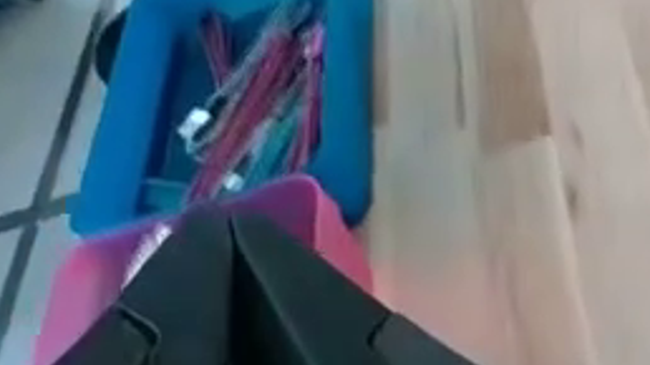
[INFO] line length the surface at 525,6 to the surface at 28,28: 288.4 cm.
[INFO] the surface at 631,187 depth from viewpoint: 41.0 cm.
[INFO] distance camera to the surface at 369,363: 6.8 cm.
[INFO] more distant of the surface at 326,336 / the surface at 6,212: The surface at 6,212.
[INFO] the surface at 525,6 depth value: 50.9 cm.
